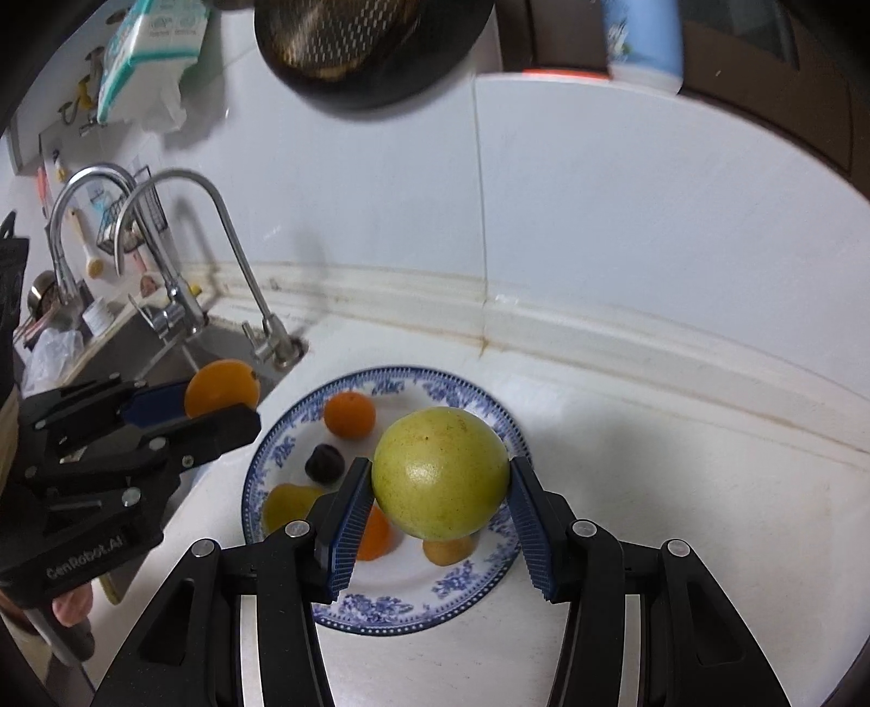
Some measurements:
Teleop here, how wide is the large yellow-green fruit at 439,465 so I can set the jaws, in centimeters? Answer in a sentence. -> The physical width of the large yellow-green fruit at 439,465 comes out to 4.7 cm.
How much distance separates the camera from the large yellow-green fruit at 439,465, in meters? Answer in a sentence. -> The large yellow-green fruit at 439,465 has a depth from the camera of 0.101 m.
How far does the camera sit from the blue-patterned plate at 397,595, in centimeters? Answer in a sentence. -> In camera coordinates, the blue-patterned plate at 397,595 has a depth of 17.0 cm.
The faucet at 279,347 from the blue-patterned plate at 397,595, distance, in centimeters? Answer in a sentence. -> The direct distance between the faucet at 279,347 and the blue-patterned plate at 397,595 works out to 29.1 cm.
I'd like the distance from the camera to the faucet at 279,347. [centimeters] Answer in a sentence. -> The estimated depth of the faucet at 279,347 from the camera is 35.2 cm.
